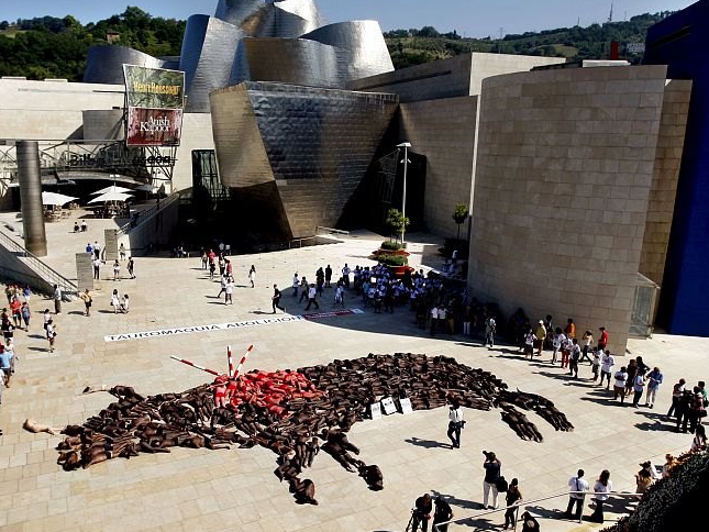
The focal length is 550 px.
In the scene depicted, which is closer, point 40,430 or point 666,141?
point 40,430

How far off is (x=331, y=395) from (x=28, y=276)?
20054mm

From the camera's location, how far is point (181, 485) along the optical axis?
1112 centimetres

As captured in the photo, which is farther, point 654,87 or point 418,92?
point 418,92

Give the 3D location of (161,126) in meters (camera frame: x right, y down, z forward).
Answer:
(-14.71, -10.57, 41.26)

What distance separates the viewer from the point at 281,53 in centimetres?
4756

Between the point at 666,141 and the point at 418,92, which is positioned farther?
the point at 418,92

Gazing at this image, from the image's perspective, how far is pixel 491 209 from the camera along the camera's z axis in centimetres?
2152

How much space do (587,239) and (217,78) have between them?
153 ft

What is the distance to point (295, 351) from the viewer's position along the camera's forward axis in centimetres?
1854

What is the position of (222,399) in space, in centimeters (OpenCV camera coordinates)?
(-348, 351, 1444)

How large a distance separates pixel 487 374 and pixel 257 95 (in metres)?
23.7

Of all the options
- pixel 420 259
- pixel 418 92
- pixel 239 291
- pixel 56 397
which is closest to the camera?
pixel 56 397

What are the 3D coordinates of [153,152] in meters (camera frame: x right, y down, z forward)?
(-17.37, -9.83, 46.87)

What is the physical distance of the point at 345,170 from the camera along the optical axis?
3987cm

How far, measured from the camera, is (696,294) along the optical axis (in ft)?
66.4

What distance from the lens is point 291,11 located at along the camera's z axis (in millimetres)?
59355

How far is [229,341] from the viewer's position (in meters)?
19.3

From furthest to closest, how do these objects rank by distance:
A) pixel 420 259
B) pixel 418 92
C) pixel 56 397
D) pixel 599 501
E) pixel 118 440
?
pixel 418 92 > pixel 420 259 > pixel 56 397 > pixel 118 440 > pixel 599 501

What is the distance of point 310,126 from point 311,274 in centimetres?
1193

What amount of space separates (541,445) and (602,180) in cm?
948

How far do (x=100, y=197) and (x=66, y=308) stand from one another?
18.6 meters

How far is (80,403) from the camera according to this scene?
561 inches
